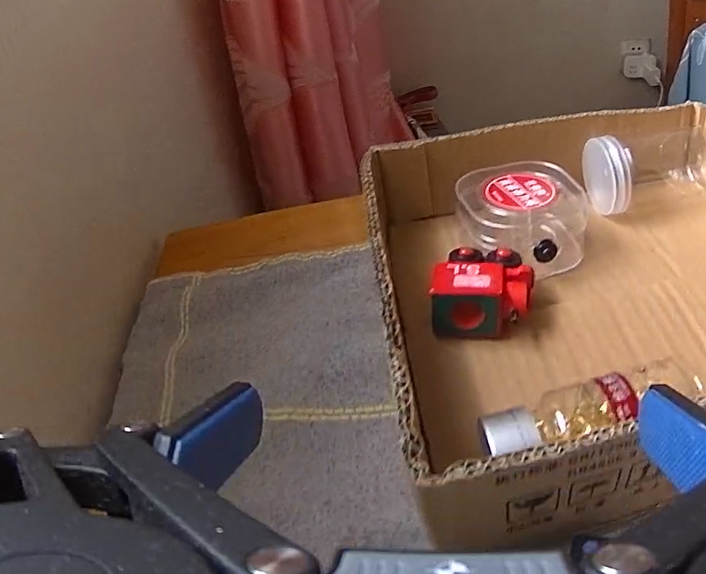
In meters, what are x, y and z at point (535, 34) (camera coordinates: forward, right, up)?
(1.266, 0.423, 0.605)

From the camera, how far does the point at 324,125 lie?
2.330 feet

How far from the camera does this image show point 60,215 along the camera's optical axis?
0.327 metres

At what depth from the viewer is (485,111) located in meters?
1.390

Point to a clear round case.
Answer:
(521, 212)

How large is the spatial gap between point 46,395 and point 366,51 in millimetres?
866

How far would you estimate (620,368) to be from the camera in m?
0.267

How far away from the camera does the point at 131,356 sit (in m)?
0.366

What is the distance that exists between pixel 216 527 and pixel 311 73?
2.146ft

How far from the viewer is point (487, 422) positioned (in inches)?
8.61

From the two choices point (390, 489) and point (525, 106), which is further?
point (525, 106)

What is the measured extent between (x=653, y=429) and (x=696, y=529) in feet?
0.205

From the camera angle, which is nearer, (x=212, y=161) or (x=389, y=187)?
(x=389, y=187)

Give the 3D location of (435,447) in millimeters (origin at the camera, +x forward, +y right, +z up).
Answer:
(259, 36, -73)

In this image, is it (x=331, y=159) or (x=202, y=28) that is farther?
(x=331, y=159)

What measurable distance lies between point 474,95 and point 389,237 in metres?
1.097

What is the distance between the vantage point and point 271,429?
0.298 metres

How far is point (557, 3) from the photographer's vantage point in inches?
47.85

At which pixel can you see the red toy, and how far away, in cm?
[480,289], 28.4 cm
